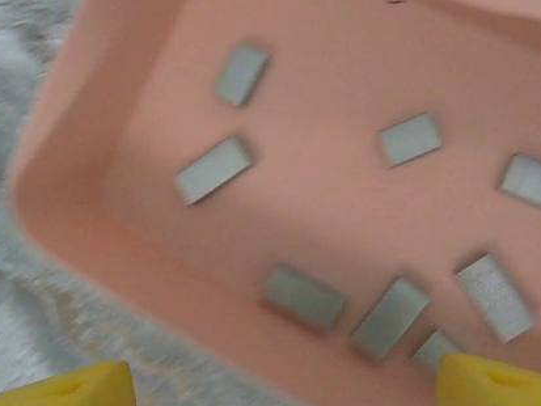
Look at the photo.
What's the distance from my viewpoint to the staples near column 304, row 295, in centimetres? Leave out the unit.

17.7

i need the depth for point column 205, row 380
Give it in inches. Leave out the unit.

7.4

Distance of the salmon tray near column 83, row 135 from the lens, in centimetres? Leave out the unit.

17.3

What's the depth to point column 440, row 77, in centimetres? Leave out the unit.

17.0

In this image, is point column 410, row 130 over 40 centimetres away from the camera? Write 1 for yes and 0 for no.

0

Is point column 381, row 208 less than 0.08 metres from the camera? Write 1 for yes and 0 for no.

0

